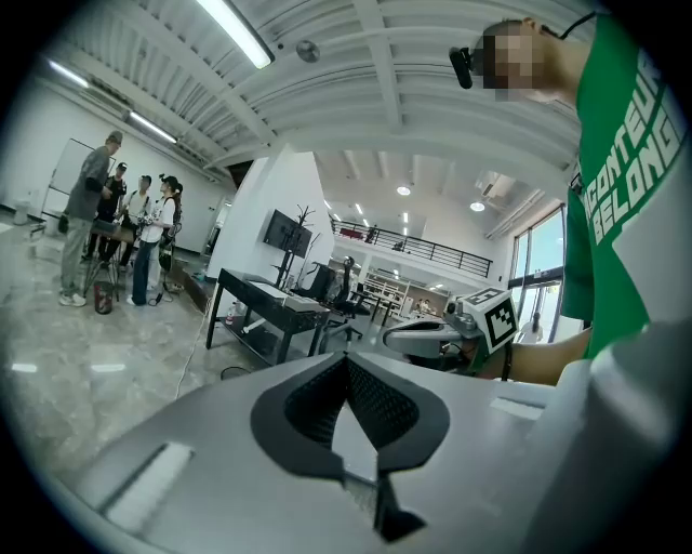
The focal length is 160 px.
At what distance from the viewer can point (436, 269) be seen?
19.900ft

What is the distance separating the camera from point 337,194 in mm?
7234

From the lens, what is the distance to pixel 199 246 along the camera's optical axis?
3802 mm

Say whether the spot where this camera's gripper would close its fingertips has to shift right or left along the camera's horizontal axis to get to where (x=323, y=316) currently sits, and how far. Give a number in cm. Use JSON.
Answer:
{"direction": "left", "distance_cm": 17.6}

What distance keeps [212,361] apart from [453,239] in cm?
794.9

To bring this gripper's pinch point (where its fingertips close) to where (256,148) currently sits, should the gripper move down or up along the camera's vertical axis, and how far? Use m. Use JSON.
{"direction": "up", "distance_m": 2.021}

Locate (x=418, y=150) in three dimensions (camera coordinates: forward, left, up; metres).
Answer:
(1.317, -0.744, 1.218)

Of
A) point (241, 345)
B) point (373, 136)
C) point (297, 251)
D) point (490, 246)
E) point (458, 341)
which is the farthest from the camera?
point (490, 246)

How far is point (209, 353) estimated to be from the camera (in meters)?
1.235

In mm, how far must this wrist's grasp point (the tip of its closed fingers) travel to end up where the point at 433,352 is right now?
147

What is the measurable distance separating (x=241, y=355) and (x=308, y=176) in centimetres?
369.2

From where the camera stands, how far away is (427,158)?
15.376ft

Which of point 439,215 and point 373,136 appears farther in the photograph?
point 439,215

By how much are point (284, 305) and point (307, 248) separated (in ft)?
10.446

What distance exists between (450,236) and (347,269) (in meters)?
5.941

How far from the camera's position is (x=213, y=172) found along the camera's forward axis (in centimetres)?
311.0

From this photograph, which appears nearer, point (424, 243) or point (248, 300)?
point (248, 300)

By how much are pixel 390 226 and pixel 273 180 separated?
6.208 metres

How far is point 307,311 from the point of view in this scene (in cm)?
109.8

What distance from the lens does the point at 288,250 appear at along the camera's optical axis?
245.8cm

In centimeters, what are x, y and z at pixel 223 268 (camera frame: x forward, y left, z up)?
(129.9, 111.1, 3.8)

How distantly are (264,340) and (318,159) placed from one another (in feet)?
24.023

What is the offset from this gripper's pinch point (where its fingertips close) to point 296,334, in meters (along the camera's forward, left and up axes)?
(1.774, 0.589, -0.705)

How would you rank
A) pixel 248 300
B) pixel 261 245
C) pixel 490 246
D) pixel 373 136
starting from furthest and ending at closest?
pixel 490 246
pixel 261 245
pixel 373 136
pixel 248 300

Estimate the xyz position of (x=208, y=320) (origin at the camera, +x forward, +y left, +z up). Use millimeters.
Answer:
(1723, 1778, -626)

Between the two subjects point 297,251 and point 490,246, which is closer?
point 297,251

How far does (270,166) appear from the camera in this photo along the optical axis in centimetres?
177.7
